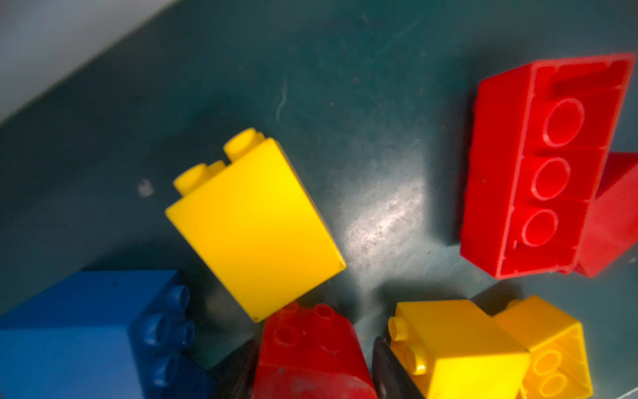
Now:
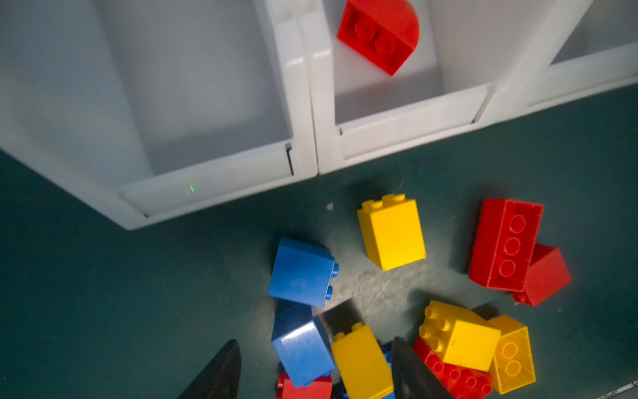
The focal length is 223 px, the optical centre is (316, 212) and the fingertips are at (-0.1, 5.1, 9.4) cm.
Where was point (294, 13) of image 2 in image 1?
out of view
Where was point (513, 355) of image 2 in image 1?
[554, 367]
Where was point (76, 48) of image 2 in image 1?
out of view
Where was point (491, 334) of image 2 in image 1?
[510, 362]
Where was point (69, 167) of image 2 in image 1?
out of view
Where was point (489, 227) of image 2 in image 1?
[494, 149]
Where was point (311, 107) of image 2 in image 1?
out of view
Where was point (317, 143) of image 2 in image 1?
out of view
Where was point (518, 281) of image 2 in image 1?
[564, 248]
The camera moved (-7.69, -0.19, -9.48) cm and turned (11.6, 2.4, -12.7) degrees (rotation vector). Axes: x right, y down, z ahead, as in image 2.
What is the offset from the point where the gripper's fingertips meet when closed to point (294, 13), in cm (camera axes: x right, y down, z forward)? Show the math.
Same point in image 1: out of view, so can't triangulate
Depth by eye ≈ 8.7 cm
Right of the camera ≈ -0.8 cm
Down from the camera ≈ -7.3 cm
From the fingertips = (right, down, depth) - fingertips = (-0.8, -7.3, 8.7) - (-0.1, 5.1, 9.4) = (-0.7, -12.4, -0.7) cm
Is that point where the fingertips would close? no
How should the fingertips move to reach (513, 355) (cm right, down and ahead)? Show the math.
Same point in image 1: (554, 367)
Lens distortion: small
With the camera's turn undone = (554, 367) rotated by (-11.6, -2.4, 12.7) degrees = (531, 497)
Disparity in y = 497 - 355 = 142 px
Pixels from centre = 497 - 212 = 285 px
Depth = (focal length × move down - pixels from centre × move ahead) / disparity = (223 × (-0.19) - 285 × (-9.48)) / 142 = (-42.37 - (-2701.8)) / 142 = 2659.43 / 142 = 18.7 cm
Right of the camera ≈ 16.6 cm
Down from the camera ≈ 11.2 cm
From the fingertips = (right, down, depth) - fingertips = (16.6, 11.2, 18.7) - (-0.1, 5.1, 9.4) = (16.7, 6.1, 9.3) cm
Is that point where the fingertips would close? no
